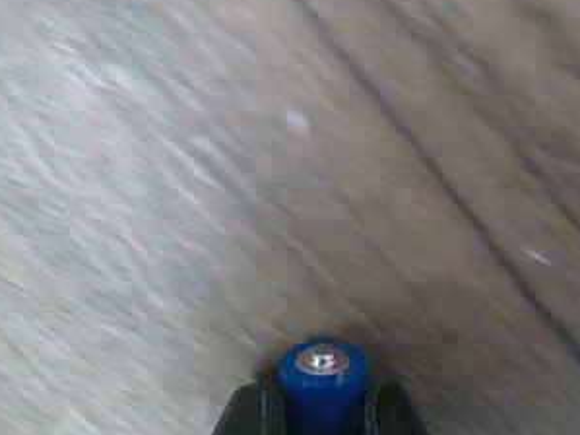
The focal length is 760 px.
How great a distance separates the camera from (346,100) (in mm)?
86

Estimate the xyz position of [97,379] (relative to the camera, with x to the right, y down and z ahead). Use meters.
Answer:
(-0.026, 0.022, 0.106)

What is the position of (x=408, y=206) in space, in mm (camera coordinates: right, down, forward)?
(14, -1, 90)

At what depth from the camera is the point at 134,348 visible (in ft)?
0.34

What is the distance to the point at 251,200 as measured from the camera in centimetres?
9.3

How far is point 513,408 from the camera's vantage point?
0.10 m

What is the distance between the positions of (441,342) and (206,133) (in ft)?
0.13

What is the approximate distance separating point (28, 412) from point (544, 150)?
0.08m

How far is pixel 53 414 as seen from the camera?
109 mm

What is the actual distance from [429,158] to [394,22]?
0.02 m

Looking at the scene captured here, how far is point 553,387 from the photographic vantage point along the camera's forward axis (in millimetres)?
95

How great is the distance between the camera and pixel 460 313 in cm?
9.3

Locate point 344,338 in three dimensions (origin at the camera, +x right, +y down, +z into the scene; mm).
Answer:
(7, 15, 97)

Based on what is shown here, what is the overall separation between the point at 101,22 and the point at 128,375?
0.153 feet

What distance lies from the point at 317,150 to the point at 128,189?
2.4 centimetres

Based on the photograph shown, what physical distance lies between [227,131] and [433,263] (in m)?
0.03

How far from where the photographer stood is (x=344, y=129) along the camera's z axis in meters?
0.09

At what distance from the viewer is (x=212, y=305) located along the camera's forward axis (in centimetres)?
9.9
